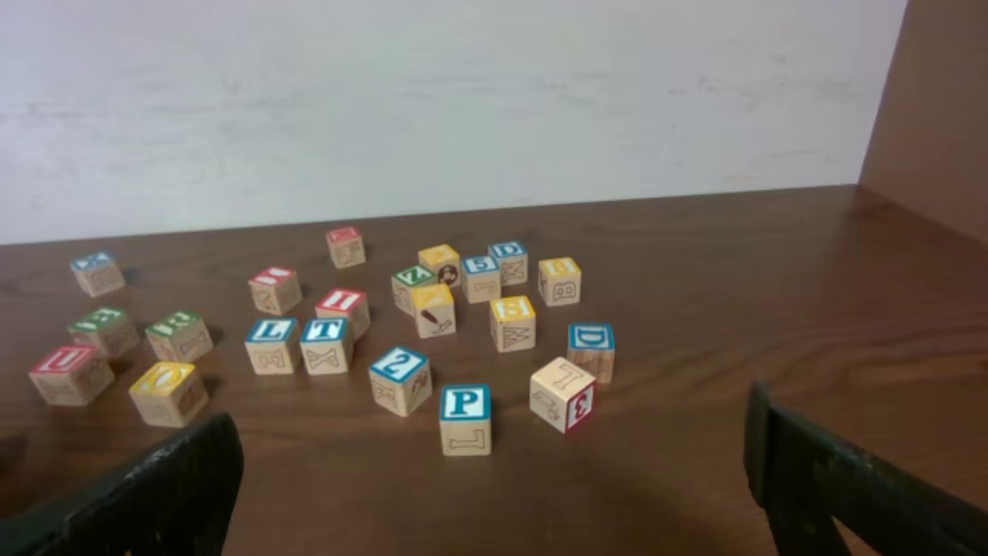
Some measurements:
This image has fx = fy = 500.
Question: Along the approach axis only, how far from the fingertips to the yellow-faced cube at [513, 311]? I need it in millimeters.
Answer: 264 mm

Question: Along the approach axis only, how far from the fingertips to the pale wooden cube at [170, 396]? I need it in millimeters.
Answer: 180 mm

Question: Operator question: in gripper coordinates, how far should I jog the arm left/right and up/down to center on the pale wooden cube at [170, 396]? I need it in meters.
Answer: left: 0.202 m / down: 0.128 m

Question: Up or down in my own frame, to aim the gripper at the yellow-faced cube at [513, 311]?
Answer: down

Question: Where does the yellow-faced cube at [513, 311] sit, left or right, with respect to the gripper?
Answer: right

